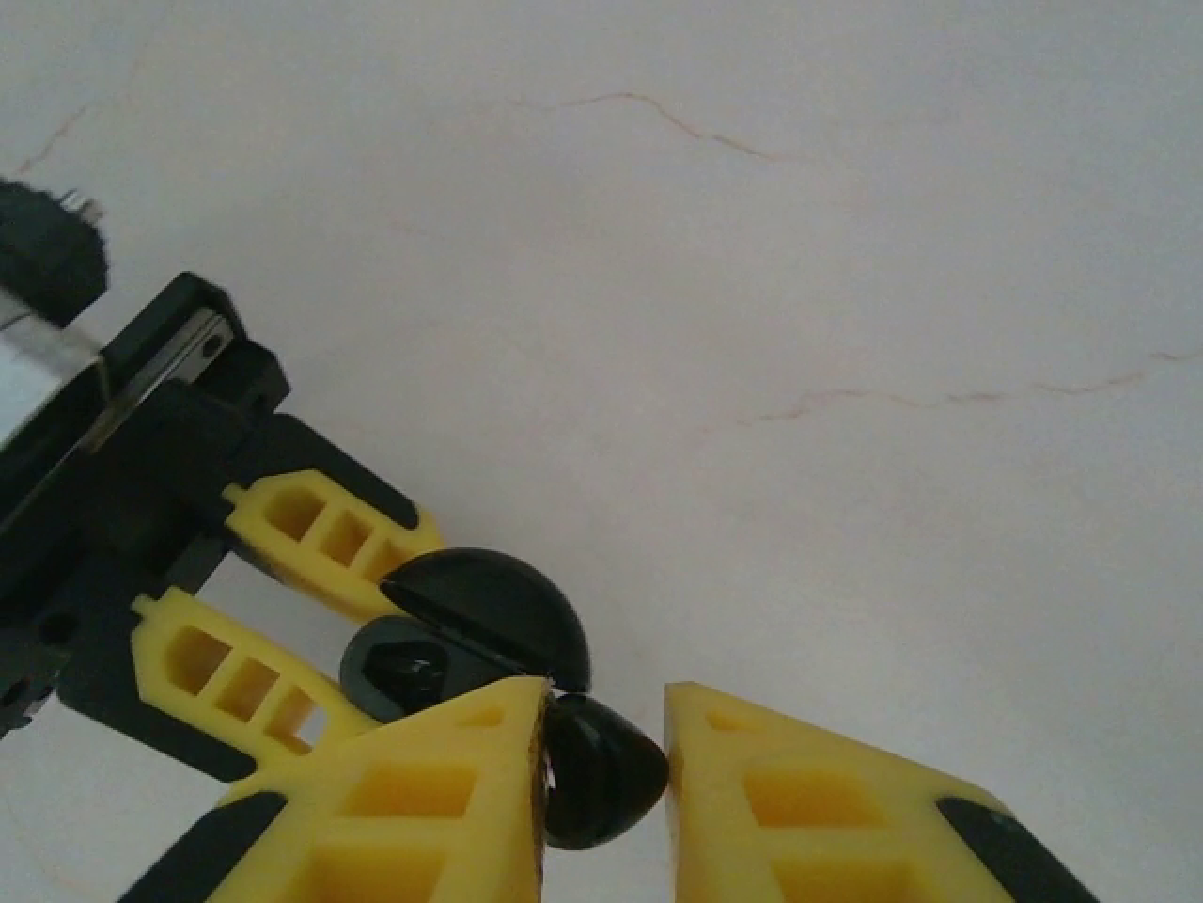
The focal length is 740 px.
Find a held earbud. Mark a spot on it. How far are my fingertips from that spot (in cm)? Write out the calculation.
Where the fingertips would meet: pixel (608, 715), depth ≈ 9.4 cm
Held earbud: pixel (598, 772), depth ≈ 9.2 cm
Ahead = object depth - fingertip depth = 9.2 - 9.4 = -0.2 cm
Right of the fingertips ≈ -0.1 cm
Down from the fingertips ≈ 0.6 cm
Distance = √(ahead² + right² + down²) = √((-0.2)² + (-0.1)² + 0.6²) = 0.6 cm
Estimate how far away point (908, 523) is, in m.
0.239
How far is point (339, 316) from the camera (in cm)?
30.0
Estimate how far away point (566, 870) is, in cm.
22.3
